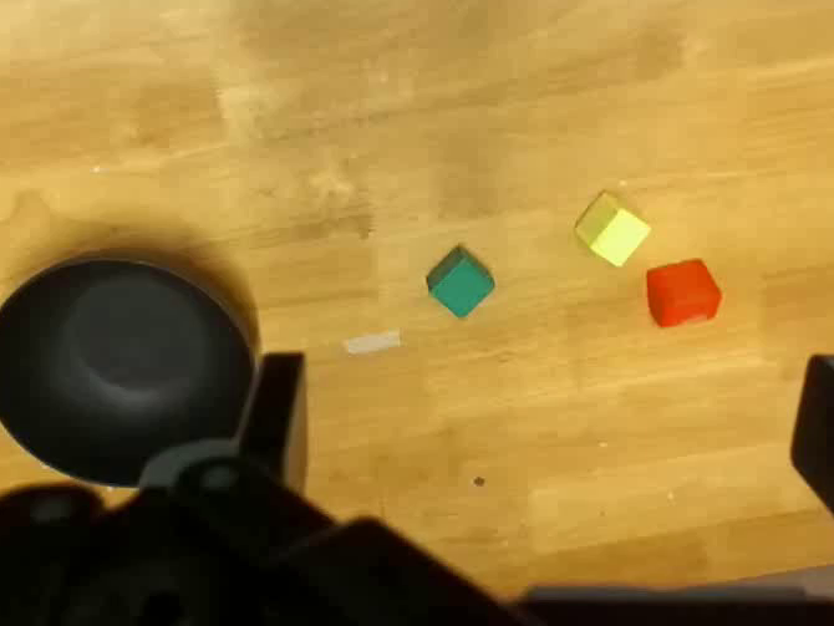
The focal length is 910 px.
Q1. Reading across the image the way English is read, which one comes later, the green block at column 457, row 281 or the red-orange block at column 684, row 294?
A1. the red-orange block

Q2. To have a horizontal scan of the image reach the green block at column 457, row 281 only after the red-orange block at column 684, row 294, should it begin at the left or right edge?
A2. right

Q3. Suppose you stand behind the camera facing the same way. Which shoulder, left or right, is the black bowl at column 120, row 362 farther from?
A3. right

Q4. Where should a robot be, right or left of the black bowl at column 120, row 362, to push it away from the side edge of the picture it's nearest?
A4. left

